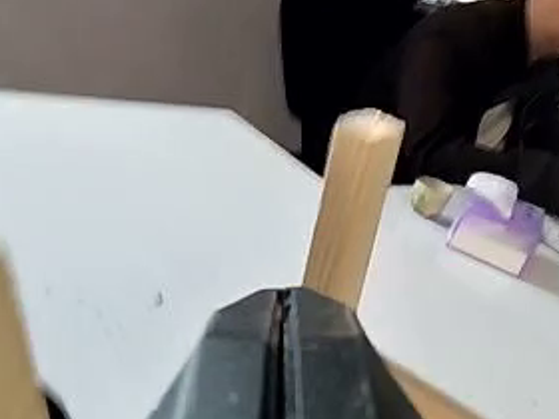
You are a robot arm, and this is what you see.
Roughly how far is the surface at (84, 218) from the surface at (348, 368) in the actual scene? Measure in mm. Around 537 millimetres, point to point.
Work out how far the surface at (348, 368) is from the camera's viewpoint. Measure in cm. I'd say 7.0 centimetres.
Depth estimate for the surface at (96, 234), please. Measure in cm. Around 55.3 centimetres.
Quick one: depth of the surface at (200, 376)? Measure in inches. Its depth is about 2.8 inches.
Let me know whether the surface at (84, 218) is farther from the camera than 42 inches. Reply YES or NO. NO
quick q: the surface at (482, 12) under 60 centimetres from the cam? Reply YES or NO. NO
